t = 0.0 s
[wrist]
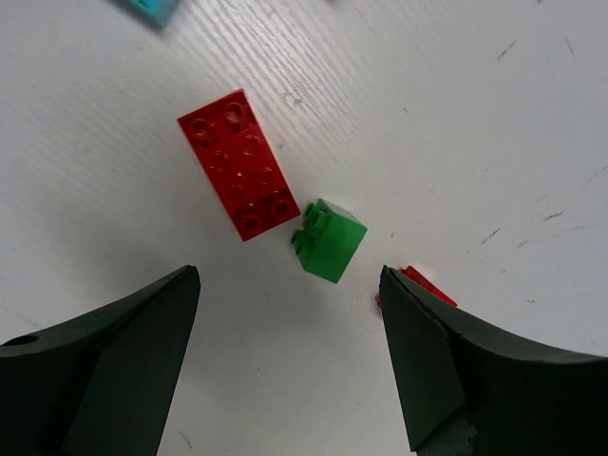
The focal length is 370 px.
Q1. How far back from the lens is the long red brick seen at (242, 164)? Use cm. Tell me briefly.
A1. Estimated at 16.8 cm.

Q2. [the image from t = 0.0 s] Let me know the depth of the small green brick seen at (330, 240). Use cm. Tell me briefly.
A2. Around 17.5 cm.

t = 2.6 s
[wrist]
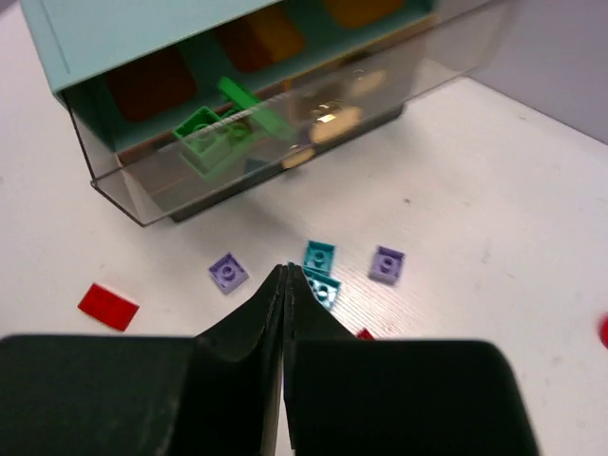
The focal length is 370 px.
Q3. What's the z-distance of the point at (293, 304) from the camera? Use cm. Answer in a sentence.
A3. Its depth is about 10.2 cm.

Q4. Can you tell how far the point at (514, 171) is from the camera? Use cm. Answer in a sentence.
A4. I'd estimate 47.2 cm.

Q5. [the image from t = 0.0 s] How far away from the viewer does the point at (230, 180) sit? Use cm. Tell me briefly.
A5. Depth: 17.0 cm.

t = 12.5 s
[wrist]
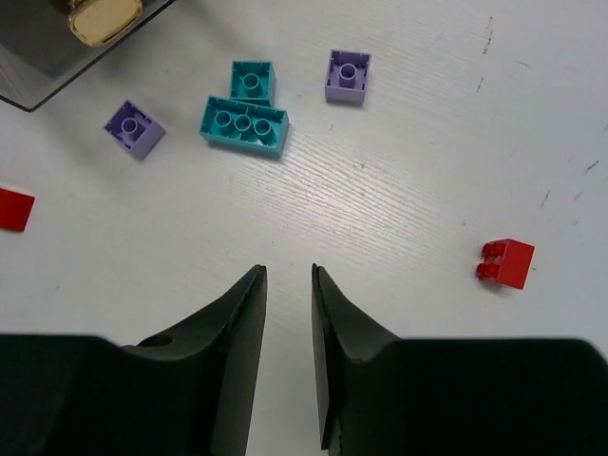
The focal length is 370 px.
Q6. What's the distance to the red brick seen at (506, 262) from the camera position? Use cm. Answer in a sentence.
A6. The camera is 25.5 cm from the red brick seen at (506, 262).

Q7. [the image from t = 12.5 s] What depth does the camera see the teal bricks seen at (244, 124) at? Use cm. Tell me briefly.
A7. Looks like 29.8 cm.

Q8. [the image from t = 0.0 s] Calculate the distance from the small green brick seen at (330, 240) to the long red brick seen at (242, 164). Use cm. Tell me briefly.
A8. Close to 5.3 cm.

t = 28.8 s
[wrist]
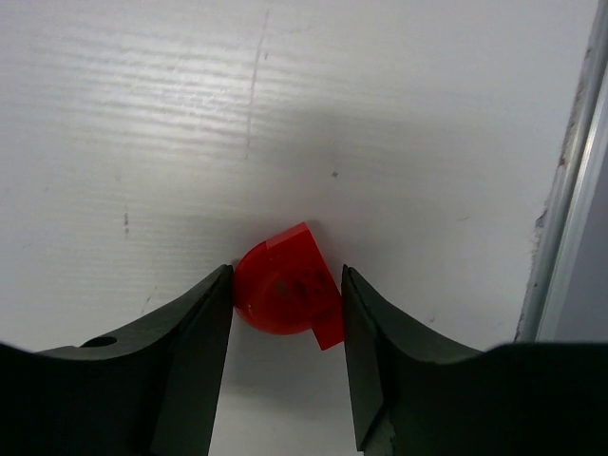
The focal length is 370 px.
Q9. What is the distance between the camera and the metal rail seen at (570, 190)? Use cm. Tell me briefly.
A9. Depth: 16.0 cm.

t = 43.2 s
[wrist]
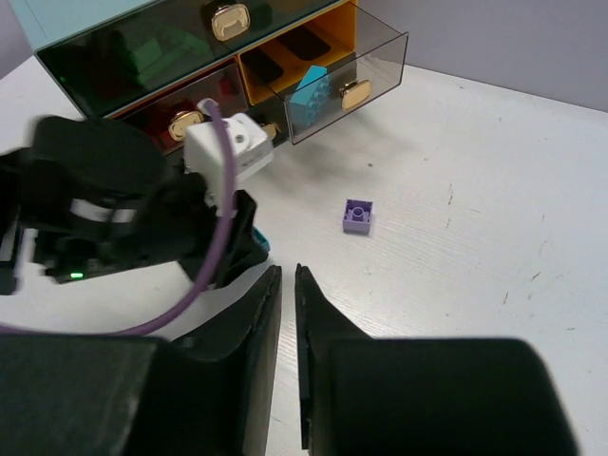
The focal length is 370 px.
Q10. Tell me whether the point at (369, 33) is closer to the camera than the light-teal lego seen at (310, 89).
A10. No

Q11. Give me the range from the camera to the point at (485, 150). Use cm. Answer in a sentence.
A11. It's 49.1 cm away.

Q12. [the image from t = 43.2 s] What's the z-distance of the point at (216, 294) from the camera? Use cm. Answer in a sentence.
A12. It's 42.3 cm away.

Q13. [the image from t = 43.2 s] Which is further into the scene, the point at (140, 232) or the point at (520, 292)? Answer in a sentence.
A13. The more distant is the point at (520, 292).

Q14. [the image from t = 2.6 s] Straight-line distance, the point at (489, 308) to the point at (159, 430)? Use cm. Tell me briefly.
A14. roughly 44.4 cm

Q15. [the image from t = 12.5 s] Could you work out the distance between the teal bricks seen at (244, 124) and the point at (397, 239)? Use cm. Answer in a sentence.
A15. They're about 15.2 cm apart.

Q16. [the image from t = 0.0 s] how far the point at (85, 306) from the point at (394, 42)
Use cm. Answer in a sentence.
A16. They're about 20.8 cm apart.

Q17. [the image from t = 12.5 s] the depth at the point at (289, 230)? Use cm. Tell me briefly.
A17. Approximately 29.9 cm.

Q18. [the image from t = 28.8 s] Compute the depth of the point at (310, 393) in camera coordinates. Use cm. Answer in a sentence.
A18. I'd say 17.1 cm.

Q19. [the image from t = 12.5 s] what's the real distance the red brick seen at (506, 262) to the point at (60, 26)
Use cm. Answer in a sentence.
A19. I'd say 30.7 cm.

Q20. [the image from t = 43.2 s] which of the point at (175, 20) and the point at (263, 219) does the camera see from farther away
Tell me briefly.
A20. Probably the point at (263, 219).

